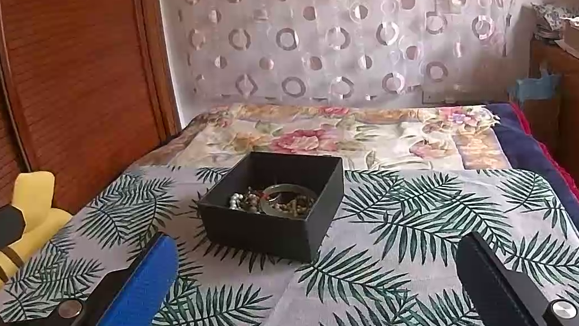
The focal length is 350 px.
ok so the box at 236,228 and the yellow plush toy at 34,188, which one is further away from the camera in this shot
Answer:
the yellow plush toy
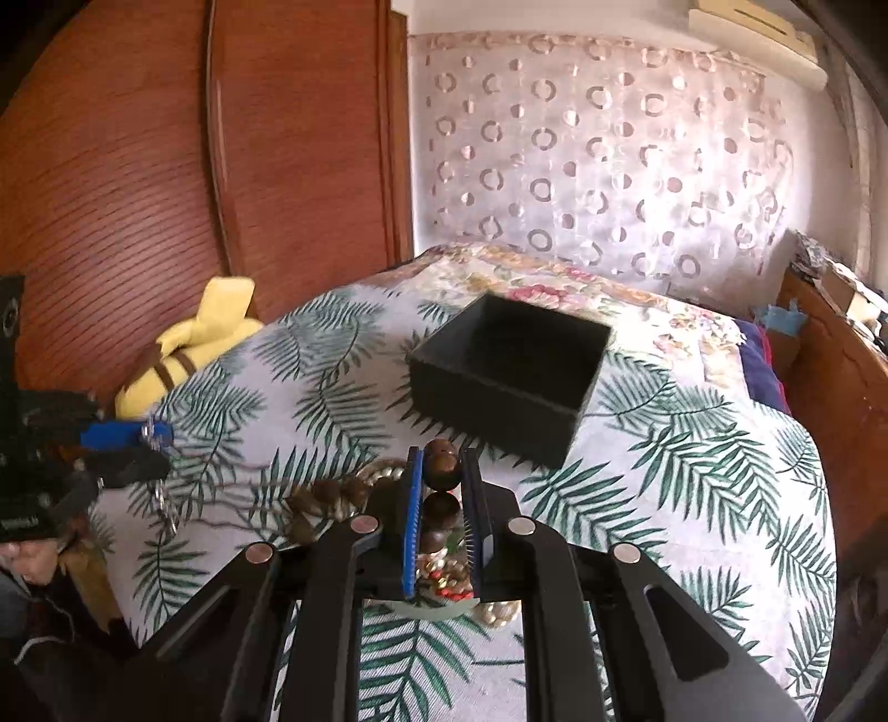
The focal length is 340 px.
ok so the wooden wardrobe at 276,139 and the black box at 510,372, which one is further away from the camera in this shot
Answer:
the wooden wardrobe
